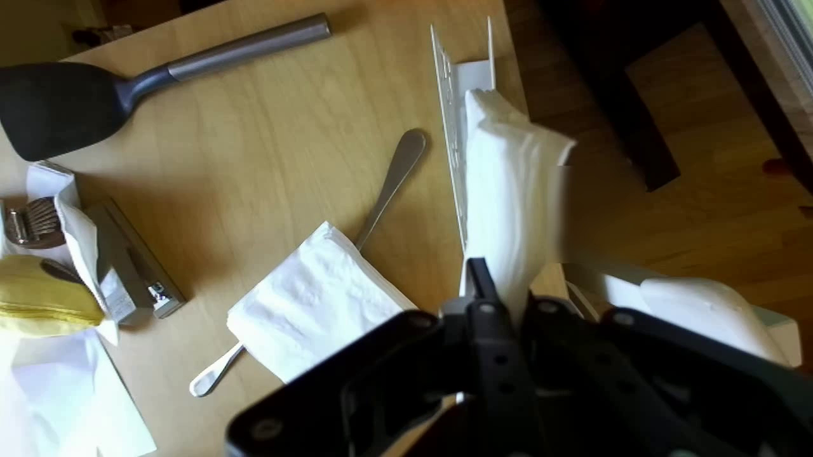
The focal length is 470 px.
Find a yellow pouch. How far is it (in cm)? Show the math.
Pixel: (49, 306)
Endpoints: (52, 268), (52, 335)
Size in the image = 335 − 268 = 67 px
Actual size ≈ 7.2 cm
Distance from the camera = focal length × actual size / size in the image = 470 × 7.2 / 67 = 50.5 cm
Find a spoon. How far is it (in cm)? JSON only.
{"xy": [410, 148], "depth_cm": 44.7}
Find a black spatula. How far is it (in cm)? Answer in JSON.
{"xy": [68, 102], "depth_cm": 45.6}
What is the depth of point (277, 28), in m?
0.432
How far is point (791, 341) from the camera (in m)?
0.290
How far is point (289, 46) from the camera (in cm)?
43.9
